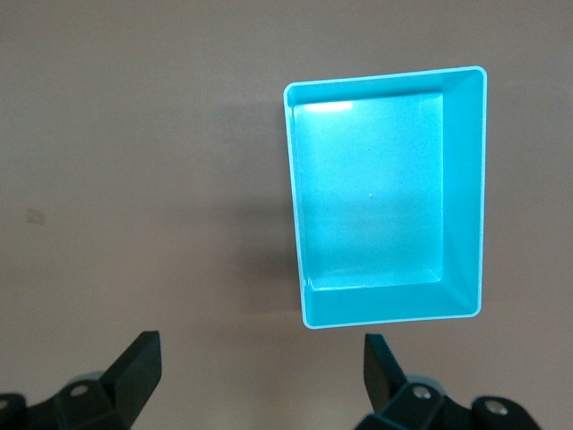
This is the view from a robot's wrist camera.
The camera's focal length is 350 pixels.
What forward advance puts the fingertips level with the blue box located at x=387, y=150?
37.2 centimetres
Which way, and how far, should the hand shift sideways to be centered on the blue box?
16.3 centimetres right
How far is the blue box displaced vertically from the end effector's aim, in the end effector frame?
11.7 centimetres up
